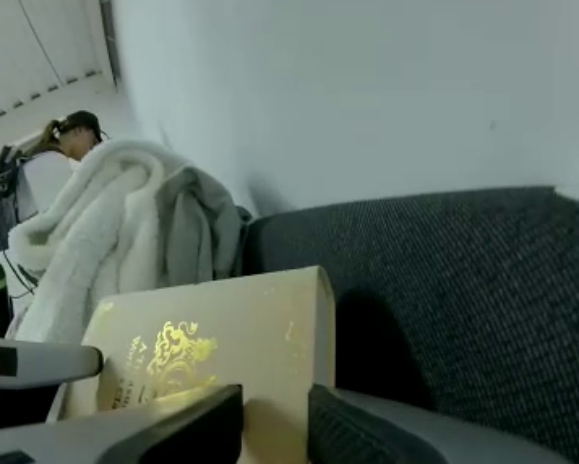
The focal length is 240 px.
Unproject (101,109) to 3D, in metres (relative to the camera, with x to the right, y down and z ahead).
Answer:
(-2.243, -1.584, 2.464)

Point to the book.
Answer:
(229, 331)

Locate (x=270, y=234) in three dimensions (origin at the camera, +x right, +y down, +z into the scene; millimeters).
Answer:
(-24, 3, 308)

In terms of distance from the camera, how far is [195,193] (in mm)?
348

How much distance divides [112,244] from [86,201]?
0.09 meters

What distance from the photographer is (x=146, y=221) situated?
294 mm

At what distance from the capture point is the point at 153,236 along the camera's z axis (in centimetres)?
28.8

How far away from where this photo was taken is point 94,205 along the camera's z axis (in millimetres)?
294

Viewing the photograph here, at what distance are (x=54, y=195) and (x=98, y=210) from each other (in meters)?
3.34

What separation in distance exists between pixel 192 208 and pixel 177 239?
56 millimetres

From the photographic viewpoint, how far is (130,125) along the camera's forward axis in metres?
2.66

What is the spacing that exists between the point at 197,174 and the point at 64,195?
0.21m

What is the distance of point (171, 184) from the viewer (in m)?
0.33

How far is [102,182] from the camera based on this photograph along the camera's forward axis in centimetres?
33.1

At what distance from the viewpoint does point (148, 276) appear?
26.9 centimetres
